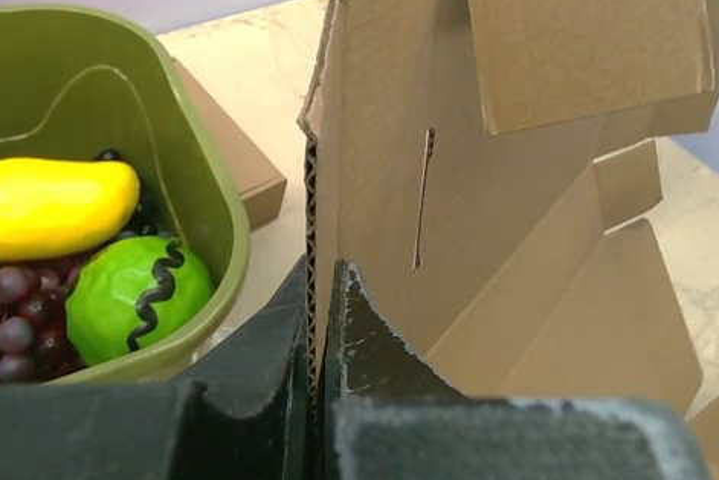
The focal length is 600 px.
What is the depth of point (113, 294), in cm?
30.9
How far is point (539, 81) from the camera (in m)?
0.15
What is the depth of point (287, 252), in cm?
51.1
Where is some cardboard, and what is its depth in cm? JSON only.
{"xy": [504, 63], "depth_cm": 16.0}
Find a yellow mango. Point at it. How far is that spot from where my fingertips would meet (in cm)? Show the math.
Where the fingertips would meet: at (331, 270), depth ≈ 14.8 cm
Yellow mango: at (20, 208), depth ≈ 34.8 cm
Ahead = object depth - fingertip depth = 34.8 - 14.8 = 20.0 cm
Right of the fingertips ≈ -19.4 cm
Down from the fingertips ≈ -0.3 cm
Total distance = √(ahead² + right² + down²) = √(20.0² + (-19.4)² + (-0.3)²) = 27.9 cm
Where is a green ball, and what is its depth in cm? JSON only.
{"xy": [101, 304], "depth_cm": 30.8}
